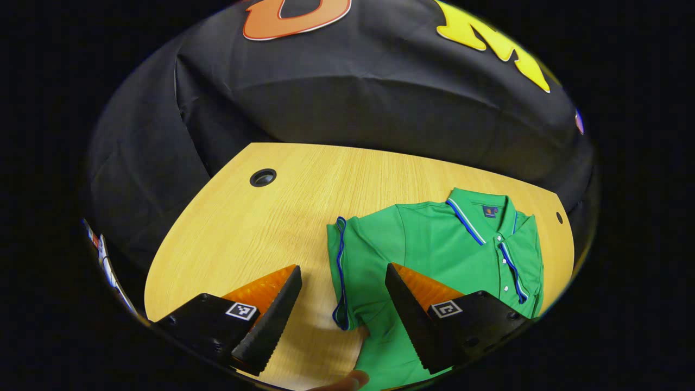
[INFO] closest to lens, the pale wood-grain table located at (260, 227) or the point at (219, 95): The pale wood-grain table located at (260, 227).
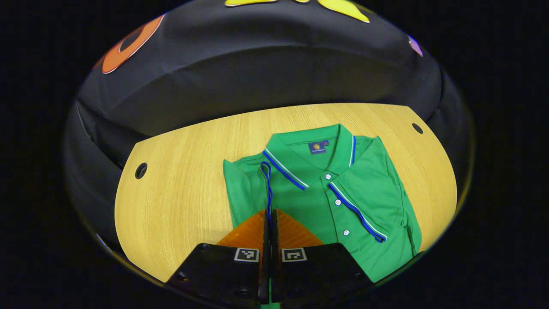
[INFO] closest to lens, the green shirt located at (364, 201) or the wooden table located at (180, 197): The green shirt.
